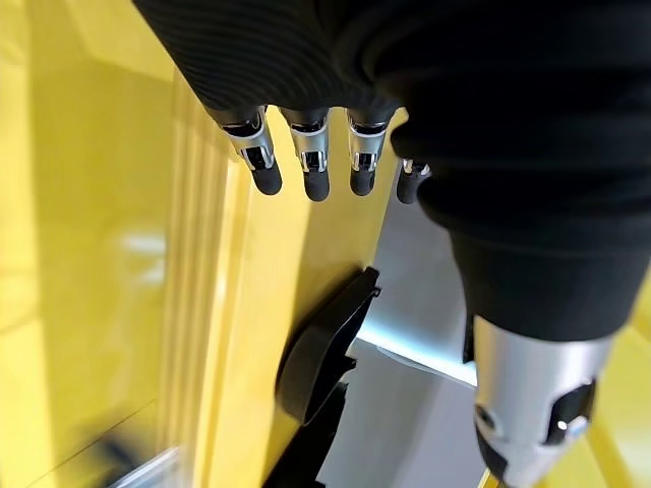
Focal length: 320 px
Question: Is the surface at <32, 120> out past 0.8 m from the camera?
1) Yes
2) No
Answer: 2)

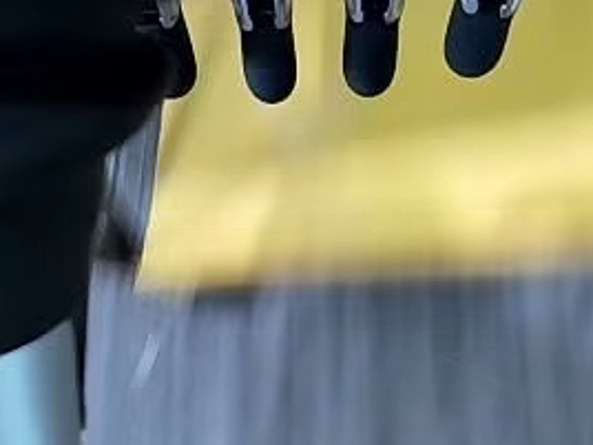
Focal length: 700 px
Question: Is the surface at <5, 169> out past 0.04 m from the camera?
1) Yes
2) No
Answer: 1)

